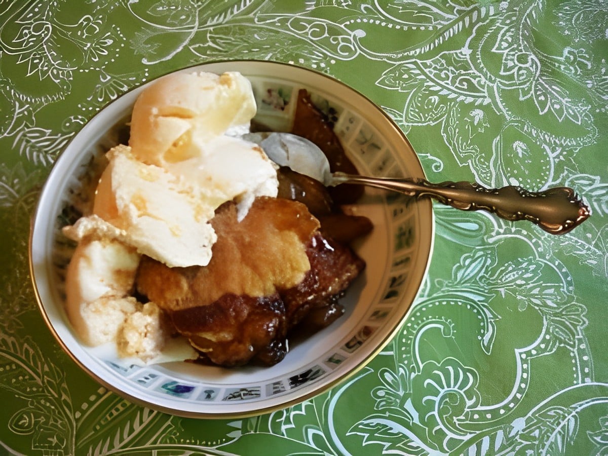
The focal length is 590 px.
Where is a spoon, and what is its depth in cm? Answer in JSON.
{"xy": [454, 195], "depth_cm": 24.8}
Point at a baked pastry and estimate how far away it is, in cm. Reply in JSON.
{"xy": [254, 282], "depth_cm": 25.1}
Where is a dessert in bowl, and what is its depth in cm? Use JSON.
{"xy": [304, 355], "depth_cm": 25.3}
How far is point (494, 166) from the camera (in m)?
0.304
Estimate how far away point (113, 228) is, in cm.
23.5
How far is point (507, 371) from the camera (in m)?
0.264
